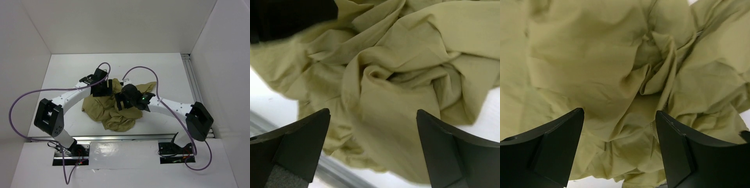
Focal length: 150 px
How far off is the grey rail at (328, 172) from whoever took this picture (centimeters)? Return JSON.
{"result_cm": 28.8}
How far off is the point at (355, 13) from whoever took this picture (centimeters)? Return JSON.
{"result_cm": 19.3}
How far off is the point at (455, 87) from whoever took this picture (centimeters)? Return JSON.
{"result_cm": 17.9}
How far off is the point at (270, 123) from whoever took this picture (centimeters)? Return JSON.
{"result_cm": 29.9}
